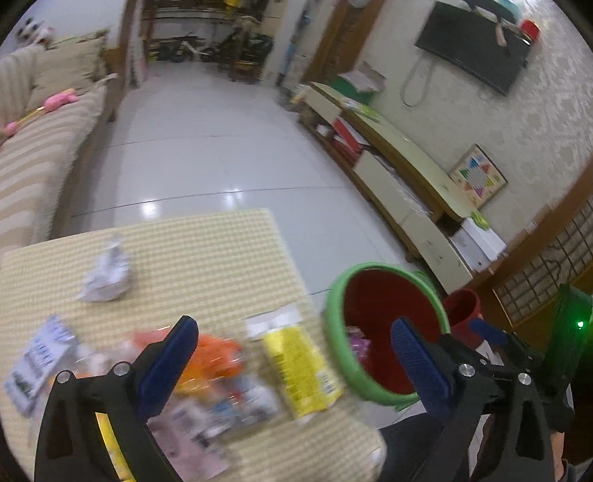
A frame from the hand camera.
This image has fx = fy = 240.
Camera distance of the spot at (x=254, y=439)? about 0.197 m
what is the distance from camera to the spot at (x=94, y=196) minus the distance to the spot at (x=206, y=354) about 0.640 m
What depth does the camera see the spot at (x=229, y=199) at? about 1.068 m
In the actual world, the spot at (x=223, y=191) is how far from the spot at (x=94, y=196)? about 0.658 m
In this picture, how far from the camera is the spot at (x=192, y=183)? about 1.059 m
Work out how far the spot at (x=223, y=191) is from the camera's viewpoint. about 1.090 m
